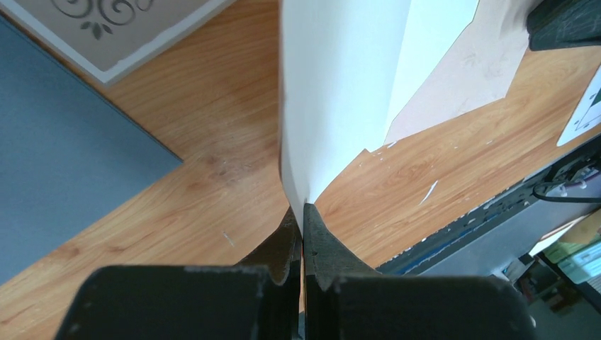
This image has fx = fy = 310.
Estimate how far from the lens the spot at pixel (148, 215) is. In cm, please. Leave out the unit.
16.6
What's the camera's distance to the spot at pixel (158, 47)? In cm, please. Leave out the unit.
11.3
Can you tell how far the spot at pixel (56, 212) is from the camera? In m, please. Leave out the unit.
0.141
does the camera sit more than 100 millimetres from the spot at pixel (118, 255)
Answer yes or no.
Yes
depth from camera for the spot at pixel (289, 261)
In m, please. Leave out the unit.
0.080
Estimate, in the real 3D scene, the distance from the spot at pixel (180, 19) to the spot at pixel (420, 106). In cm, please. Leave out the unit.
15.3
